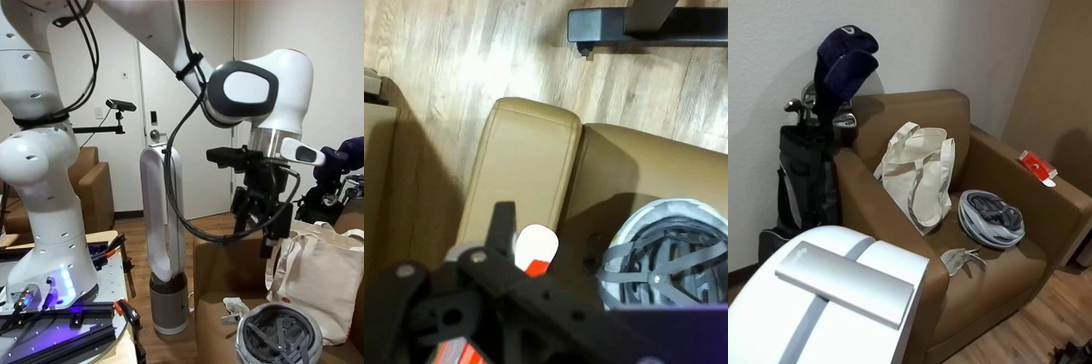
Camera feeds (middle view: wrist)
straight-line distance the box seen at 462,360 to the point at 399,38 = 969 millimetres
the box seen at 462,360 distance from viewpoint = 439 millimetres
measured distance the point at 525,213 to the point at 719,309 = 361 millimetres
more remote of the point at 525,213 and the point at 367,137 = The point at 367,137
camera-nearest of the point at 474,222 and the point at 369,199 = The point at 474,222
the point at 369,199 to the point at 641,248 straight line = 819 millimetres
